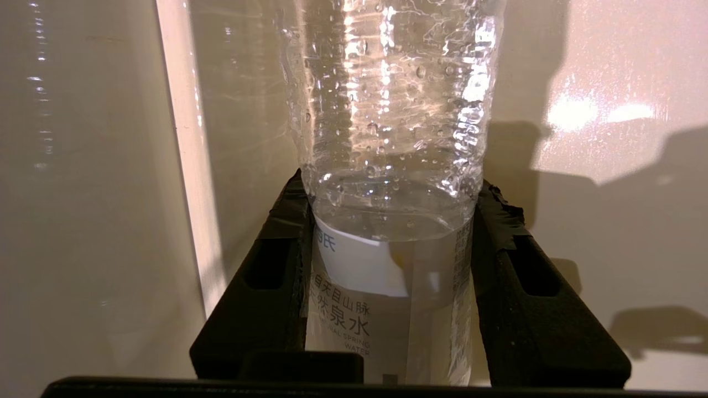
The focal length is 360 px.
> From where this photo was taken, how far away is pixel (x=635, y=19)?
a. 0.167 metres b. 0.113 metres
b
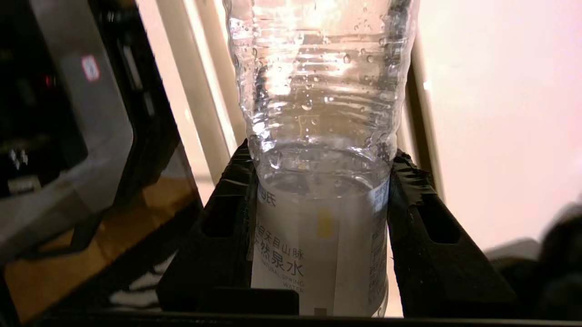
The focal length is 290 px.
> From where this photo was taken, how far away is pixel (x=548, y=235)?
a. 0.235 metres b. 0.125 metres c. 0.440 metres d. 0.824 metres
a
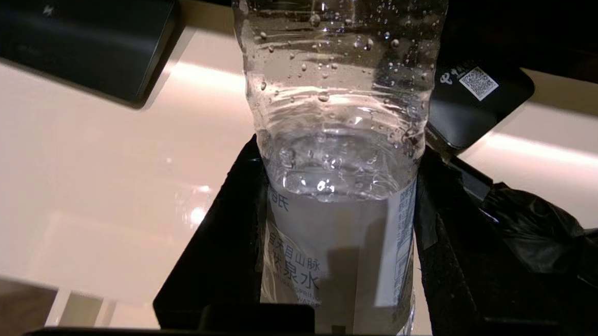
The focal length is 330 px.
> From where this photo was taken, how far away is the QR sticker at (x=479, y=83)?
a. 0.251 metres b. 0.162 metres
a
